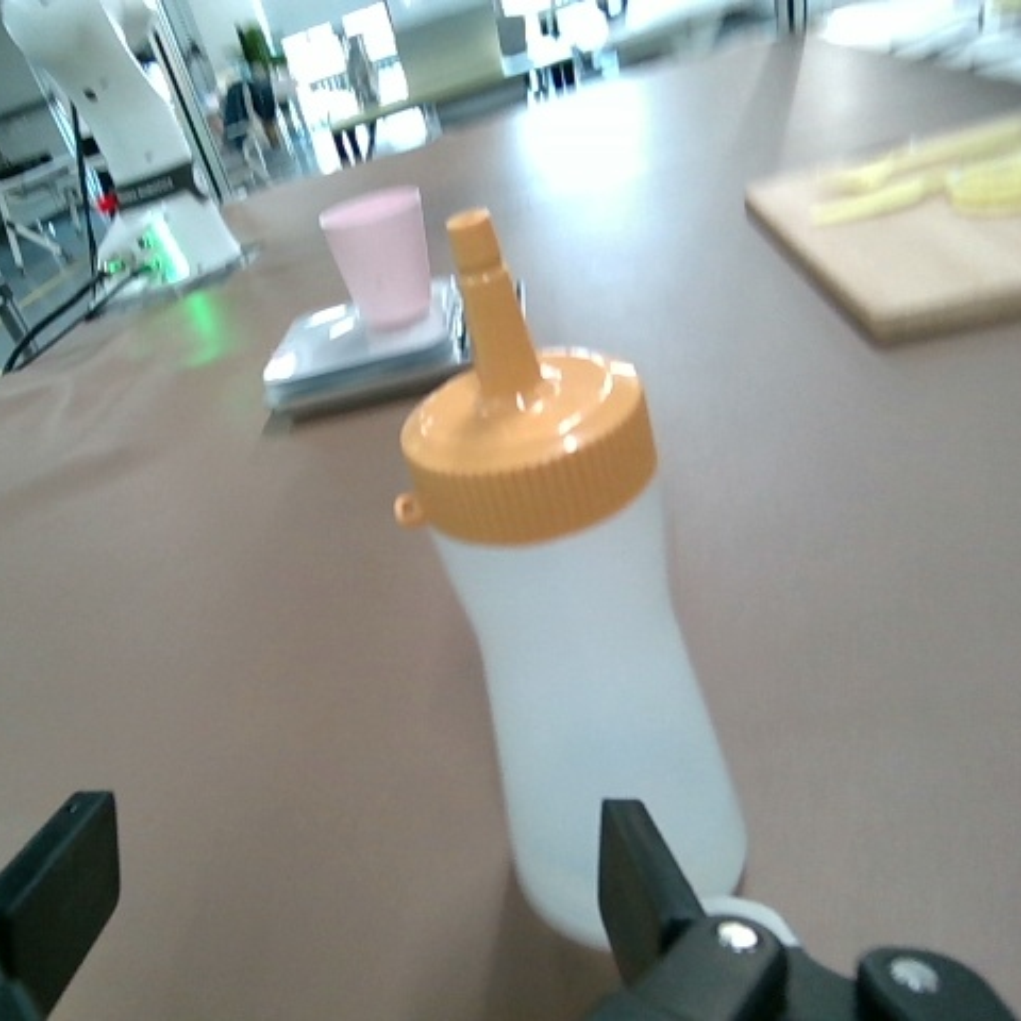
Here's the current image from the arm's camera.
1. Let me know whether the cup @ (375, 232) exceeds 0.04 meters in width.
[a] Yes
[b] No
a
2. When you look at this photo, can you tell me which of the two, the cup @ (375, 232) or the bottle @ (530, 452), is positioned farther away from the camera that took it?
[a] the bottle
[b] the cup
b
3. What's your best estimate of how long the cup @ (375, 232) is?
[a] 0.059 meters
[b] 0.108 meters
b
